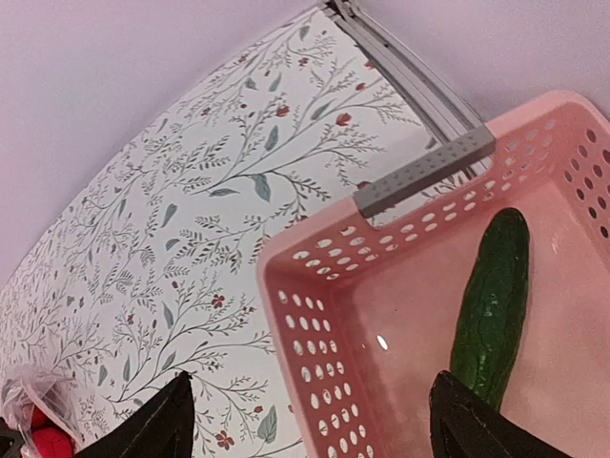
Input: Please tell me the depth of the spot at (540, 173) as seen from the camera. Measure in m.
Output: 0.180m
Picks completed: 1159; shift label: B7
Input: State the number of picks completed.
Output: 1159 picks
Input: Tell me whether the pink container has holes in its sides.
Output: Yes, it does.
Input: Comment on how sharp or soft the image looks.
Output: The image is a little soft and grainy, but the main objects are still clear.
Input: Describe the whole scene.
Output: A pink plastic basket with perforated sides holds a long dark green vegetable that looks like a cucumber. It sits on a white surface patterned with leafy sprigs and small red flowers. Dark gripper parts show along the bottom edge, and something red in clear plastic is at the lower left.
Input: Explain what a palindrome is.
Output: A palindrome is a word or phrase that reads the same forwards and backwards, such as "level".
